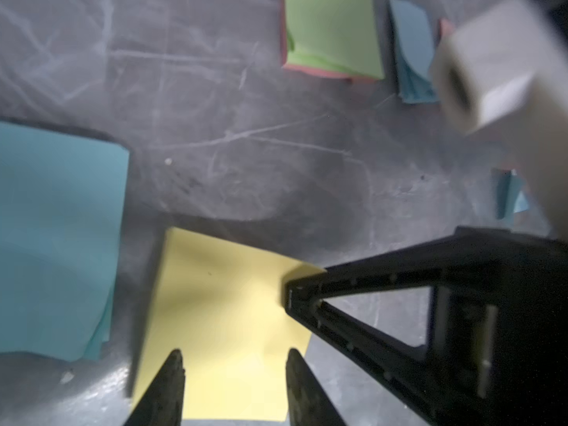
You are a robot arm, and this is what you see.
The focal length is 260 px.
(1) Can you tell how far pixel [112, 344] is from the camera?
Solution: 0.098 m or so.
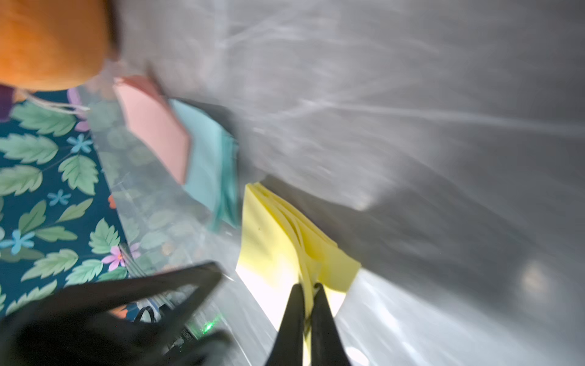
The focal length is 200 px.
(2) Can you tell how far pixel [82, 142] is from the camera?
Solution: 0.408 m or so.
